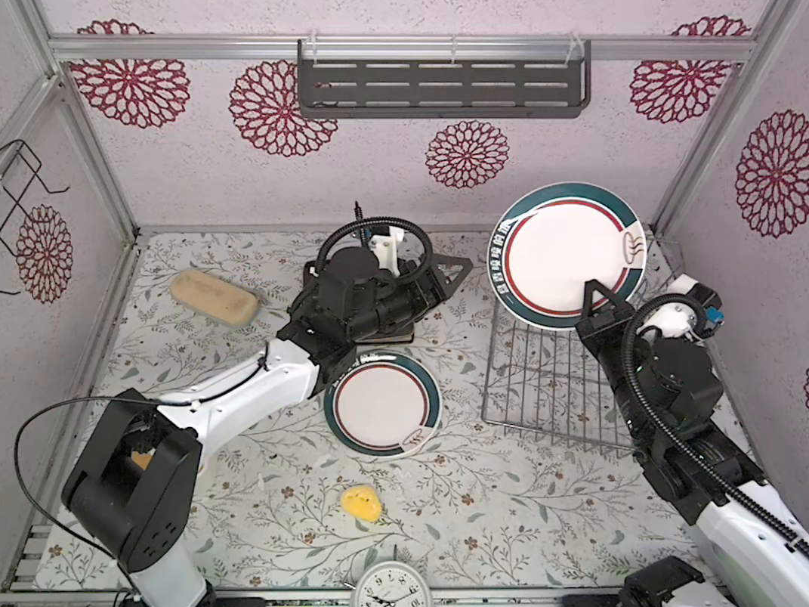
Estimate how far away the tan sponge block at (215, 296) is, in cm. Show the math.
Actual span ≈ 18.8 cm
Endpoints: (170, 281), (260, 312)
Apparent span = sqrt((260 - 170)^2 + (312 - 281)^2) = 95 px
Focal length ≈ 560 px
Depth = focal length * actual span / apparent span = 560 * 18.8 / 95 = 110.8 cm
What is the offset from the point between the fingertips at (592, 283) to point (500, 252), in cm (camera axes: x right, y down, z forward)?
-10.8, -4.4, 5.2
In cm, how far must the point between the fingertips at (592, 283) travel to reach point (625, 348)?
18.9
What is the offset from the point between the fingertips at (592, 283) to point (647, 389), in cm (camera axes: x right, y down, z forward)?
-2.1, 10.2, -19.0
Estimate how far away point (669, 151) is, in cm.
113.1
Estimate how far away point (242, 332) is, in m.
1.062
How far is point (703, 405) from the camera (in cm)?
53.5
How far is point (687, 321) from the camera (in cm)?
63.3
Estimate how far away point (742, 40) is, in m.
0.950
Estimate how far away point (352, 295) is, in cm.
63.4
